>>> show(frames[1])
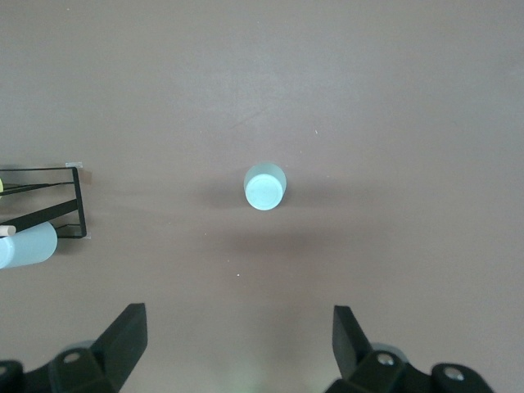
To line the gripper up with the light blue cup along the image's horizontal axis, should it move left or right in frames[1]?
Left.
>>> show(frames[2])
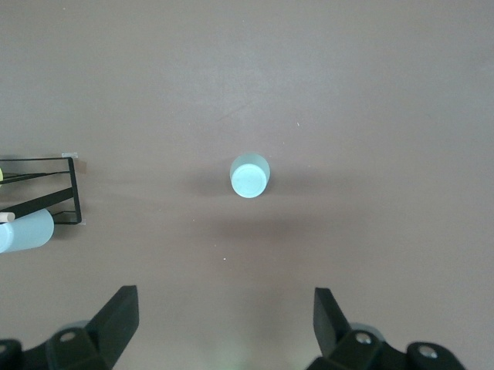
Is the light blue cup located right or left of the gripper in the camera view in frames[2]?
Left.
